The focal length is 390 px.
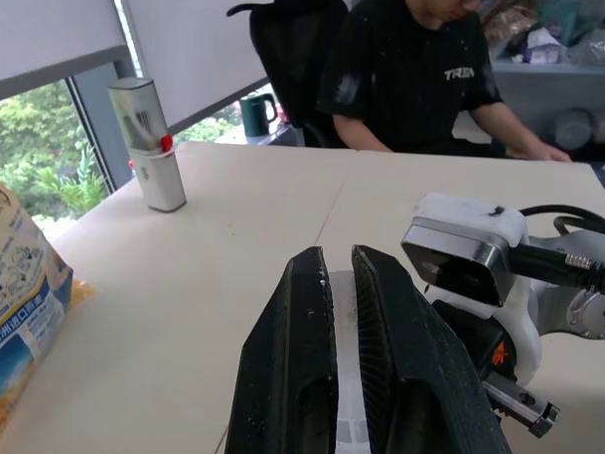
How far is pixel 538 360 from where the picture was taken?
19.9 cm

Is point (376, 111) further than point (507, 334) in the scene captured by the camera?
Yes

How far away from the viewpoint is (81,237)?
552 millimetres

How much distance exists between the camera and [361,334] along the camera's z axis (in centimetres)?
8.1

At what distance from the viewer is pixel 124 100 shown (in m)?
0.50

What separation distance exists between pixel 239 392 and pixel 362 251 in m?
0.04

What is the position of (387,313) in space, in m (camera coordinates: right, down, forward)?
(0.015, 0.015, 0.068)

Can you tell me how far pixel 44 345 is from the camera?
35.6cm

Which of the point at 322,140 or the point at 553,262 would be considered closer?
the point at 553,262

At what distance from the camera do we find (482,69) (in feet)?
3.12

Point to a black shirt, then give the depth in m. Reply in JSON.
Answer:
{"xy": [418, 71], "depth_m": 0.912}

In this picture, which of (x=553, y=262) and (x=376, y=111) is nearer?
(x=553, y=262)

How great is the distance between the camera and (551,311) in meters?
0.23

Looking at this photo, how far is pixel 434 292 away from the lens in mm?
214

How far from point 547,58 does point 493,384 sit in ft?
5.07

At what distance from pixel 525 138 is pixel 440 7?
0.39m

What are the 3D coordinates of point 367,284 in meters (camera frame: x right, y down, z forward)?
(0.013, 0.012, 0.081)

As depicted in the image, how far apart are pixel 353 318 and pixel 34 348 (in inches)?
14.42
